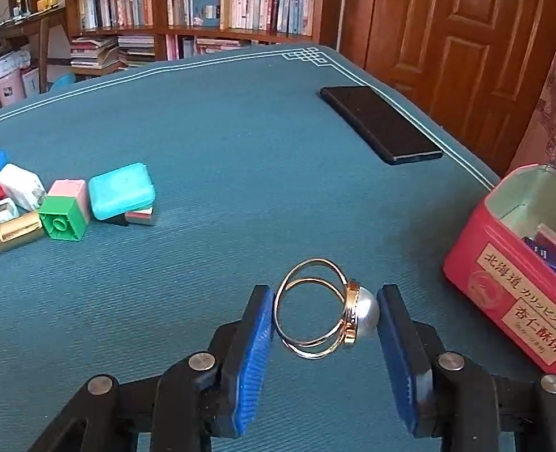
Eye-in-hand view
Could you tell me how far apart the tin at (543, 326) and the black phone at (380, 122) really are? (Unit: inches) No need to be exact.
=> 11 in
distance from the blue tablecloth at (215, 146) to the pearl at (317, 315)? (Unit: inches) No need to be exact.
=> 8 in
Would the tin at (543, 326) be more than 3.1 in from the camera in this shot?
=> yes
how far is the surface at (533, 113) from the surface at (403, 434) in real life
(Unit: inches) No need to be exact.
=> 55 in
